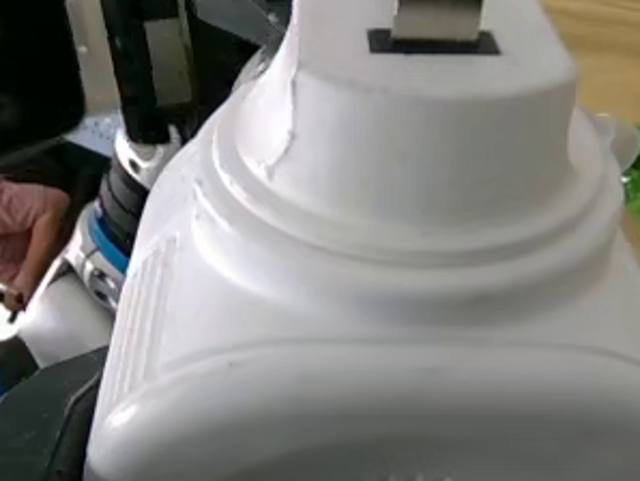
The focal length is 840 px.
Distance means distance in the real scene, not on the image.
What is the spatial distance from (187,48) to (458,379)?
0.15 m

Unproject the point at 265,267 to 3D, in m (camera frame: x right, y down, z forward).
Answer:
(-0.004, 0.002, 0.068)

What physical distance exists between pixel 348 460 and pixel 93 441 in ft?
0.07

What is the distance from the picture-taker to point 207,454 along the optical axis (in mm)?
64

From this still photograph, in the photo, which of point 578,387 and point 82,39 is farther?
point 82,39

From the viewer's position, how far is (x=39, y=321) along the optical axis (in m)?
0.35

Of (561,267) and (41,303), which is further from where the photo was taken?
(41,303)

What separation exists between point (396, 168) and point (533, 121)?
0.01 metres

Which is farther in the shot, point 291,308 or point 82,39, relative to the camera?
point 82,39

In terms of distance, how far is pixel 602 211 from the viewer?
7.1 centimetres

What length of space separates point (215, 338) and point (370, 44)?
0.087ft

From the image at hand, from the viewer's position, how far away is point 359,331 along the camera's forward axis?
66 millimetres

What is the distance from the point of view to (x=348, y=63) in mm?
65

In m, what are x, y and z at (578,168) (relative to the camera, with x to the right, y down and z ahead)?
(0.022, -0.006, 0.071)

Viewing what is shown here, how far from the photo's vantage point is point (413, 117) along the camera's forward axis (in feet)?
0.20

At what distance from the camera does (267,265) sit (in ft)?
0.22

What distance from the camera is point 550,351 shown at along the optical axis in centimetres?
6.5

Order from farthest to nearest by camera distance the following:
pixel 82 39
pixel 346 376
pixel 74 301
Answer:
pixel 74 301, pixel 82 39, pixel 346 376

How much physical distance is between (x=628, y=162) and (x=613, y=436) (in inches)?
15.81

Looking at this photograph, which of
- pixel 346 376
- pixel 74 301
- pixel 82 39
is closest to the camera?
pixel 346 376

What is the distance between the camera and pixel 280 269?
0.07m

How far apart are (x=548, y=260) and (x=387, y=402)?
0.056ft

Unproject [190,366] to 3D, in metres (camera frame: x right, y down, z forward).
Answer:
(-0.010, 0.010, 0.065)
